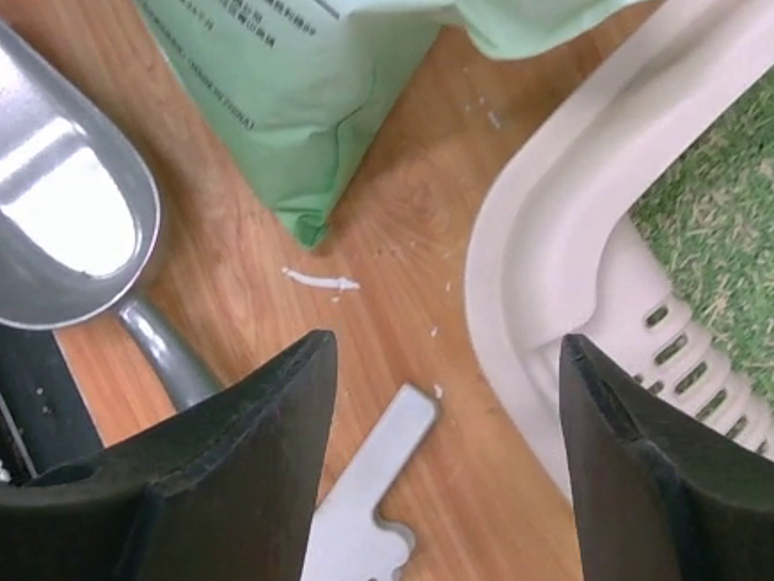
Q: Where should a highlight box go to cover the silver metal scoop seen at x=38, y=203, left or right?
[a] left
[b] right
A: [a]
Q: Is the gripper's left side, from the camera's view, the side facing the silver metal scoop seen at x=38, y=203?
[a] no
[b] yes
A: [b]
